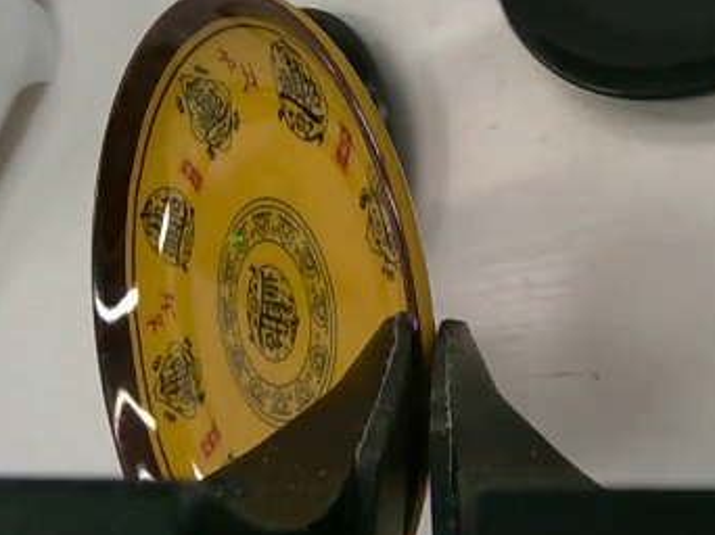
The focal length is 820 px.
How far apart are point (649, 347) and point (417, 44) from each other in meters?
0.156

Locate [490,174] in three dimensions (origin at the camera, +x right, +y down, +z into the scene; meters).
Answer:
(0.048, -0.034, 0.292)

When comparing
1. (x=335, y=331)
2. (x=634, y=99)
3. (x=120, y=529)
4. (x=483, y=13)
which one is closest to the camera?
(x=120, y=529)

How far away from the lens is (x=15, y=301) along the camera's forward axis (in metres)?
0.610

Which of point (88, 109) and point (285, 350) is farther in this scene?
point (88, 109)

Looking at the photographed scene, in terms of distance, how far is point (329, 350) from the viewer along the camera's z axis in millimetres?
184

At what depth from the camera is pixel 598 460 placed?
0.250 meters

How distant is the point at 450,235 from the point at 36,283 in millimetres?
376

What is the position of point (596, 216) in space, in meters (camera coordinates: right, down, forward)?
(0.077, -0.016, 0.257)

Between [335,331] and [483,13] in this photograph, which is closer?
[335,331]

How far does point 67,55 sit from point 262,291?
439 millimetres

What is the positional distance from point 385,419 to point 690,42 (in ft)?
0.573

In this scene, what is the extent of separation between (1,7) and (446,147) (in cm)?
39.4

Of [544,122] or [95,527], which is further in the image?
[544,122]

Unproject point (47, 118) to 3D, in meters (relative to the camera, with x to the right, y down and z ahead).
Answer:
(-0.214, -0.105, 0.597)

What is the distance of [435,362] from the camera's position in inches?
4.70

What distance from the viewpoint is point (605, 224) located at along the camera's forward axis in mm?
255

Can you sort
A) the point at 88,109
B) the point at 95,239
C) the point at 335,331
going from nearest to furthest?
the point at 335,331 → the point at 95,239 → the point at 88,109

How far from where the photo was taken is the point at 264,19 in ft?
0.594

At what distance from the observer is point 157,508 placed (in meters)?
0.035

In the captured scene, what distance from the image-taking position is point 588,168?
0.261 metres

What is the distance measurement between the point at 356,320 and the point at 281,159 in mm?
45

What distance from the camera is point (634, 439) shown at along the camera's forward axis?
24.1 cm
